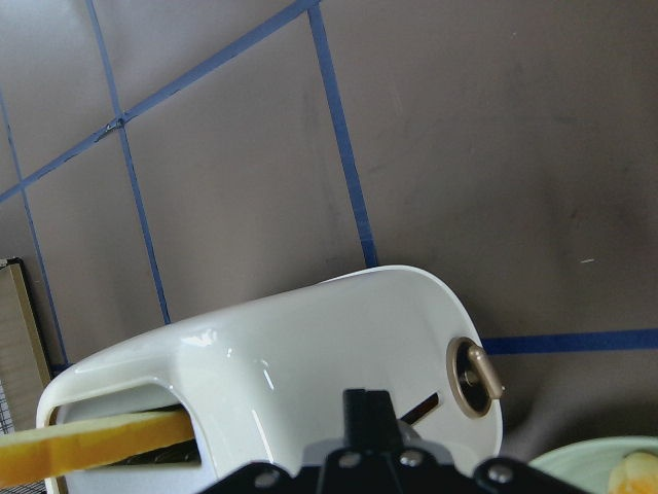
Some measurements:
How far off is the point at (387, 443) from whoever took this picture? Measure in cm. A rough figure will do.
12 centimeters
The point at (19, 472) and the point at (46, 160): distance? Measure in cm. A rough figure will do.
49 centimeters
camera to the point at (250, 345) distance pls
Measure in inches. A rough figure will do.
7 inches
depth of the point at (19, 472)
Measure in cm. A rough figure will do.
16 centimeters
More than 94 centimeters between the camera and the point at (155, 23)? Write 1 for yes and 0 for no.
0
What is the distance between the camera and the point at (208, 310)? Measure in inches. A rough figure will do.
17 inches
